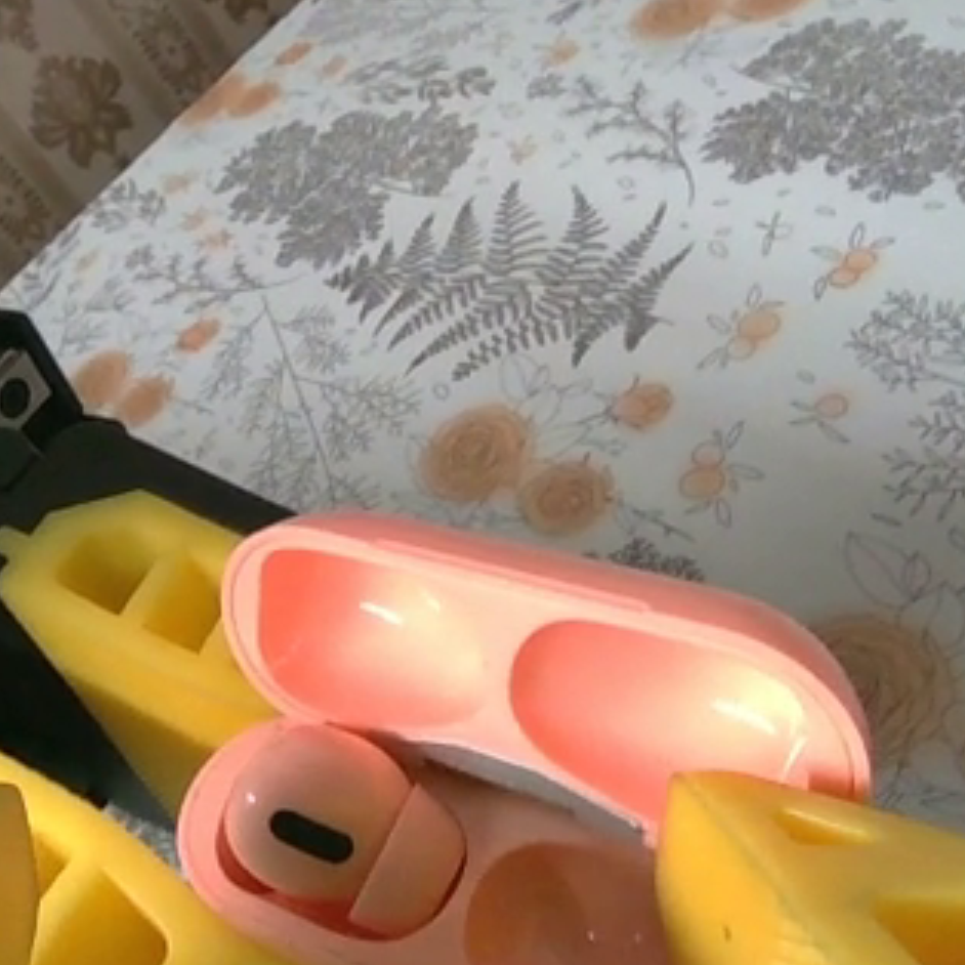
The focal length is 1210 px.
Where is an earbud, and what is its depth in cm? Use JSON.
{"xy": [327, 822], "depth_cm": 10.5}
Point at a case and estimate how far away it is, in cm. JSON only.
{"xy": [545, 686], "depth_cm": 10.2}
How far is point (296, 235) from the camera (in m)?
0.549
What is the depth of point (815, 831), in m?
0.080
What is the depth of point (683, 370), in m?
0.380
